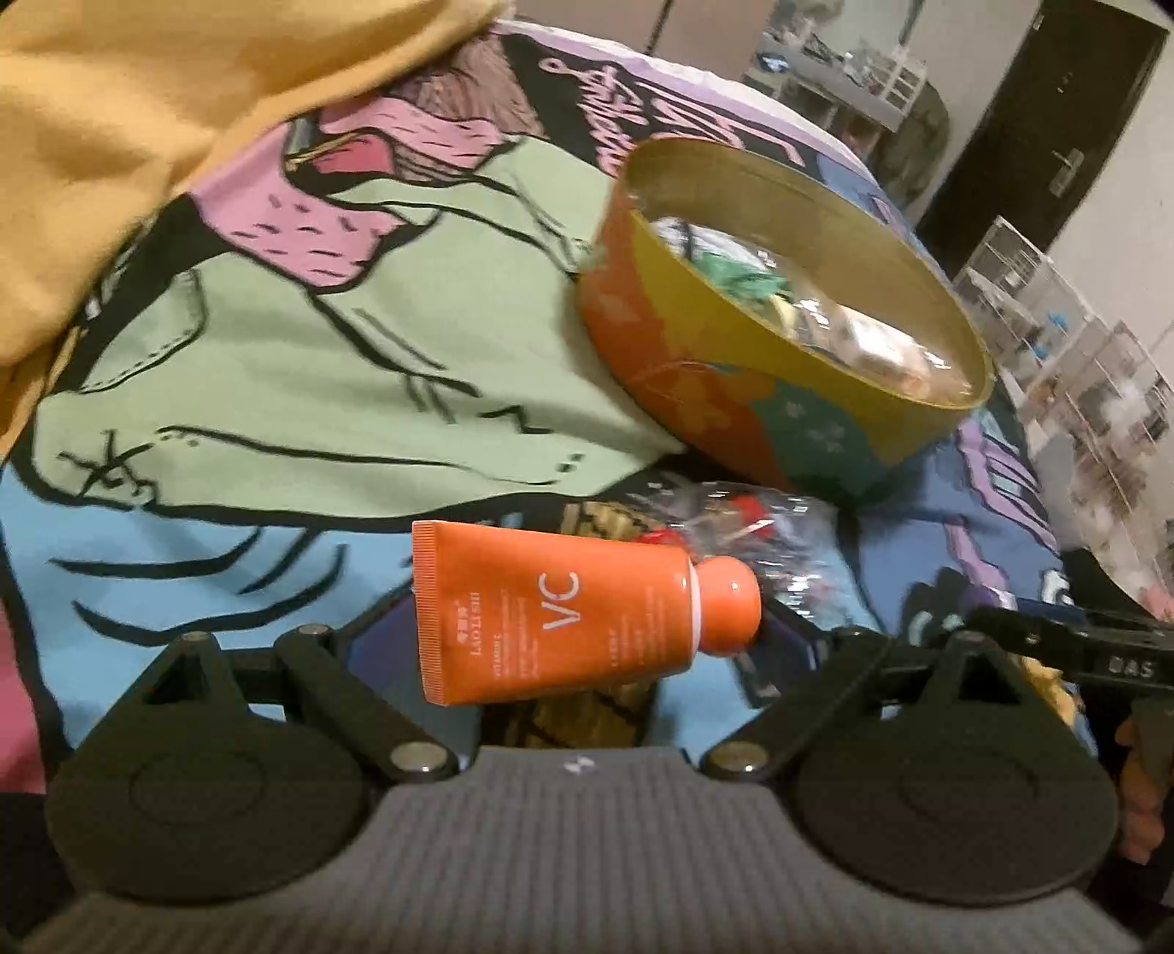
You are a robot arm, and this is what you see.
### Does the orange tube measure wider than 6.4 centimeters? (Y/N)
N

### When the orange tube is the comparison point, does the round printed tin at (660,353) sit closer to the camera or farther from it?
farther

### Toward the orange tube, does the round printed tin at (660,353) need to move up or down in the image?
down

